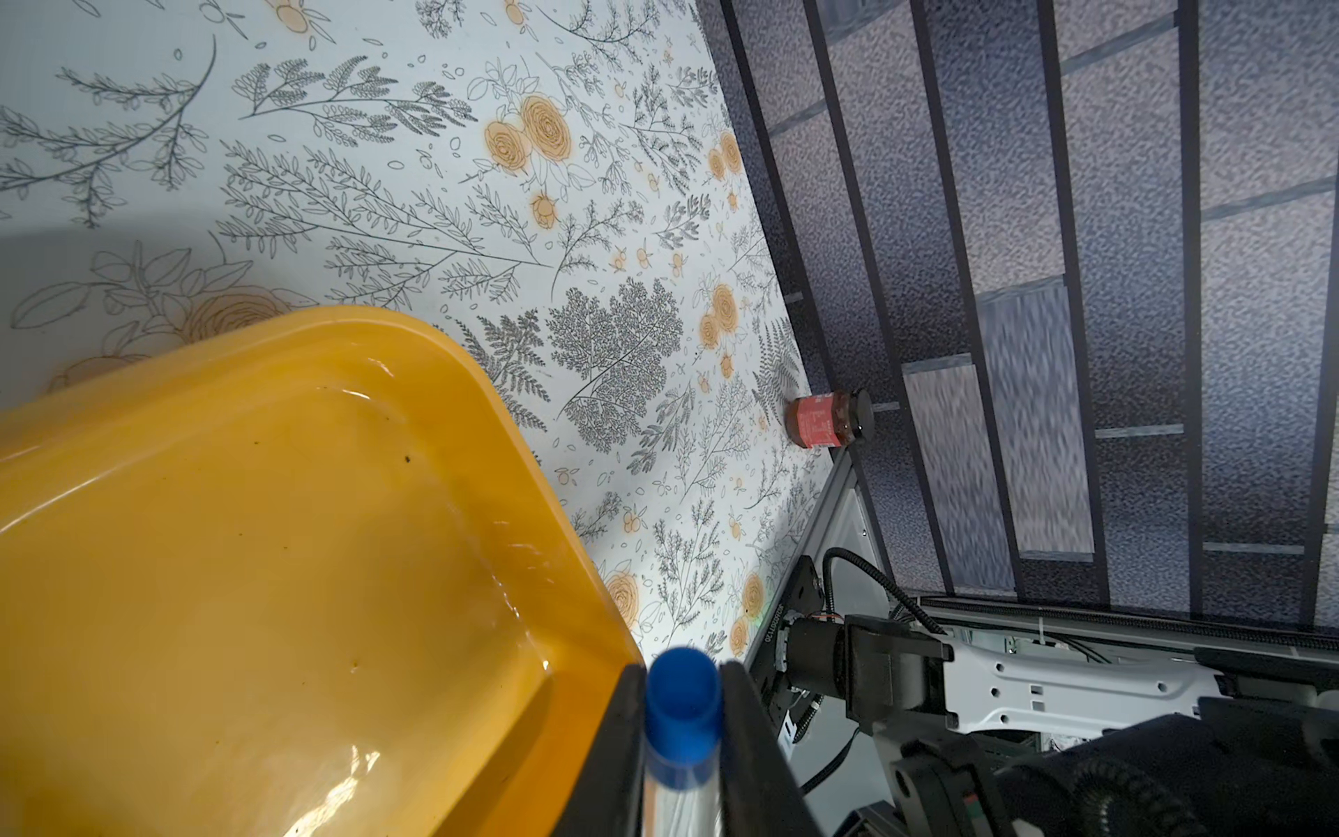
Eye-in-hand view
* **the blue cap width across:** 1.3 centimetres
* **physical length of the jar:** 9.2 centimetres
